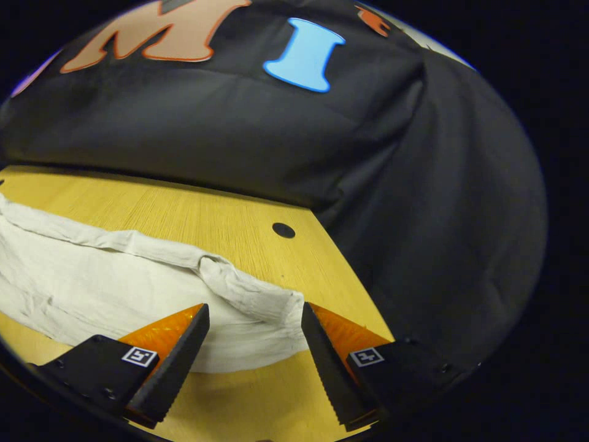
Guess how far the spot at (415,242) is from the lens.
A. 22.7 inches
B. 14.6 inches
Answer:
A. 22.7 inches
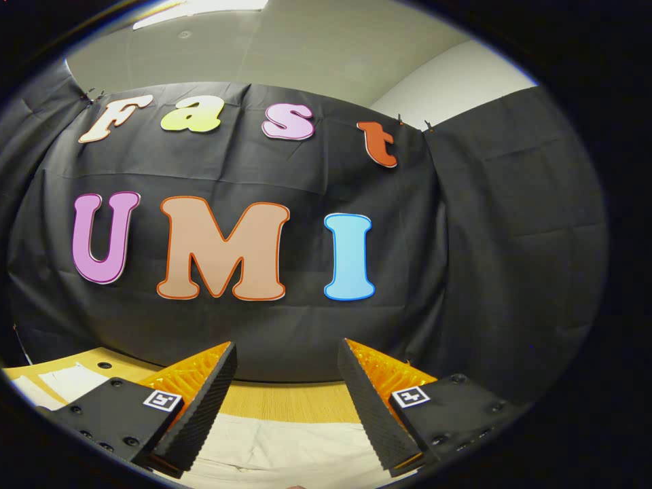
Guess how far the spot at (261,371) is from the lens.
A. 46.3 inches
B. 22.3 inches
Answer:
B. 22.3 inches
